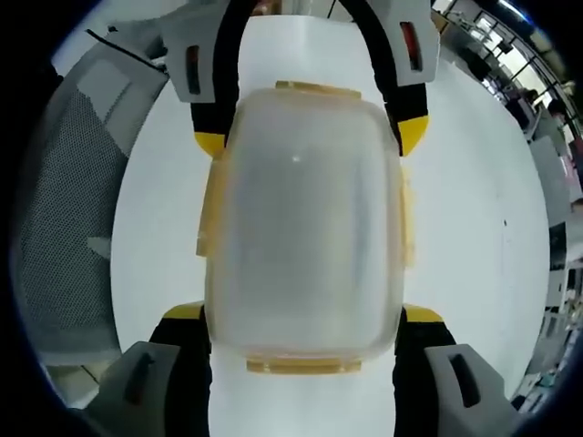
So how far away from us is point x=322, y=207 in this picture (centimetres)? 11 centimetres
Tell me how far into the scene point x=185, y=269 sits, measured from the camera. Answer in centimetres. 15 centimetres
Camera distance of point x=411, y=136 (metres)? 0.09 metres
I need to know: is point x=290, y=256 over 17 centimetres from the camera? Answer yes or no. no
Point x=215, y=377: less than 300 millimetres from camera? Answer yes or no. yes
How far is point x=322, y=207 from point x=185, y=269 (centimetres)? 14 centimetres
